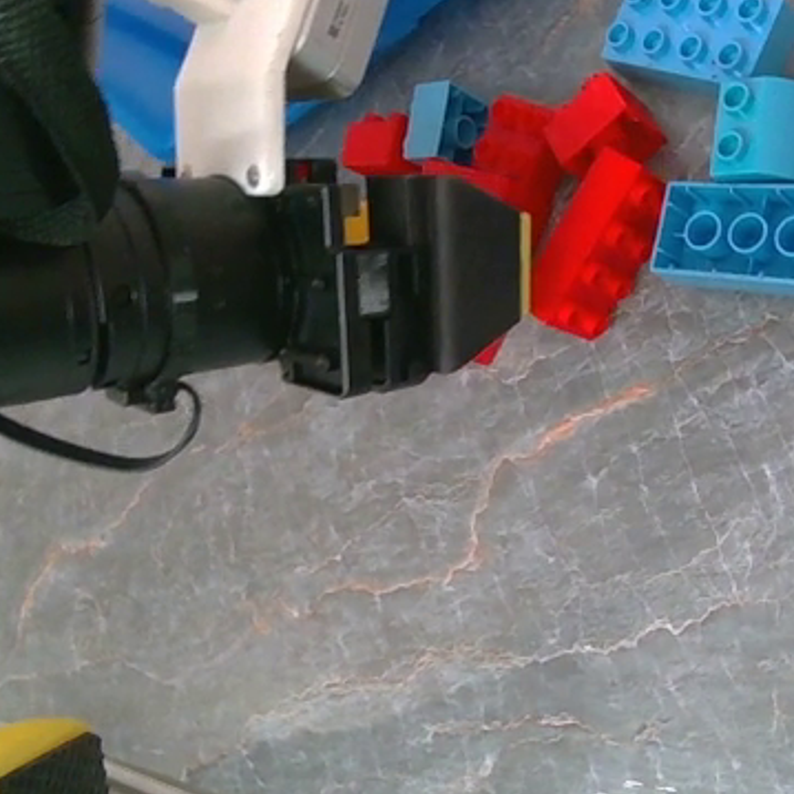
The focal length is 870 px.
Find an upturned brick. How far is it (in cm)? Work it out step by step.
Pixel: (761, 239)
Endpoints: (752, 289), (765, 184)
Apparent span = √((765 − 752)² + (289 − 184)²) = 106 px
Physical span ≈ 3.4 cm
Depth = focal length × physical span ÷ apparent span = 870 × 3.4 ÷ 106 = 27.9 cm
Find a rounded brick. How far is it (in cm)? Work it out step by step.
Pixel: (779, 124)
Endpoints: (776, 78), (776, 182)
Apparent span = 182 − 78 = 104 px
Physical span ≈ 3.3 cm
Depth = focal length × physical span ÷ apparent span = 870 × 3.3 ÷ 104 = 27.6 cm
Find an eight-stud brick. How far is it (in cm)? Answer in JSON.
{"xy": [708, 25], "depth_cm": 29.7}
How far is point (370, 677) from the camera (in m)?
0.385
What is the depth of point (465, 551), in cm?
36.1
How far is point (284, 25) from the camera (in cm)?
23.6
